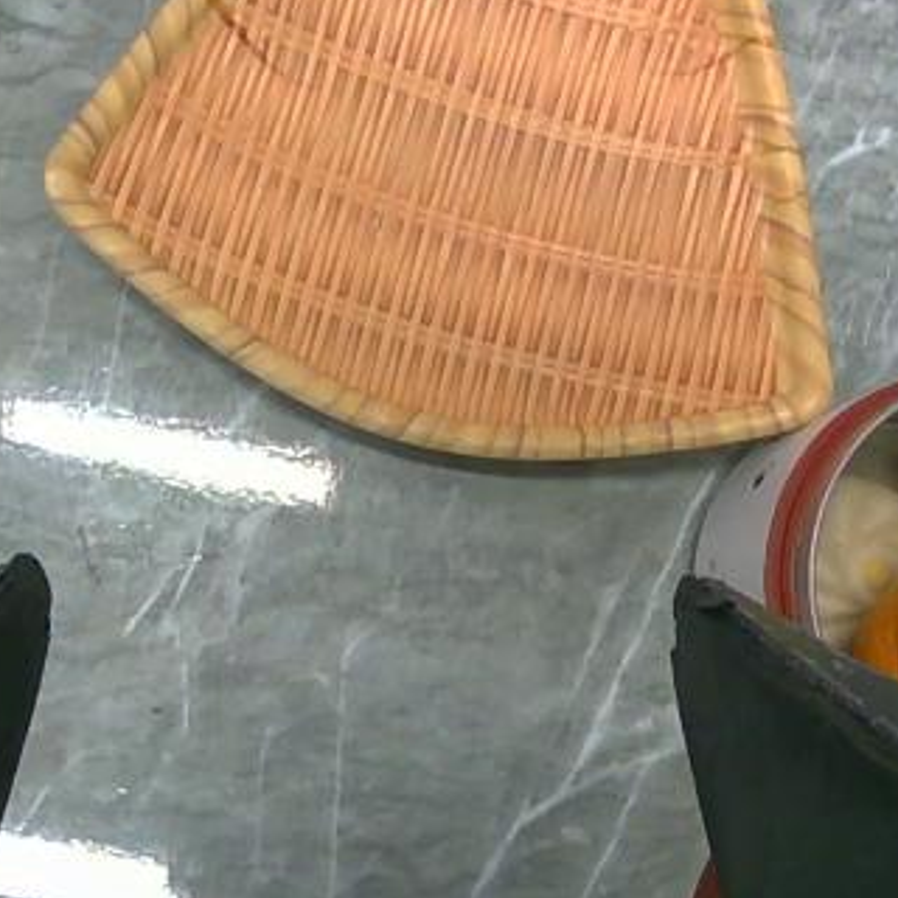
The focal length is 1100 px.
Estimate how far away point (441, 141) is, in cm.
34.5
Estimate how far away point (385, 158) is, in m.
0.342
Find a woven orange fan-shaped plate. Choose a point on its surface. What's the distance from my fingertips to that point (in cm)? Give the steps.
Where the fingertips would meet: at (356, 595), depth: about 14.9 cm
Woven orange fan-shaped plate: at (444, 150), depth: about 34.6 cm
Ahead = object depth - fingertip depth = 34.6 - 14.9 = 19.7 cm
Right of the fingertips: about 2.0 cm
Down from the fingertips: about -11.6 cm
Distance = sqrt(ahead^2 + right^2 + down^2) = sqrt(19.7^2 + 2.0^2 + (-11.6)^2) = 22.9 cm
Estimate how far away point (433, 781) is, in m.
0.333
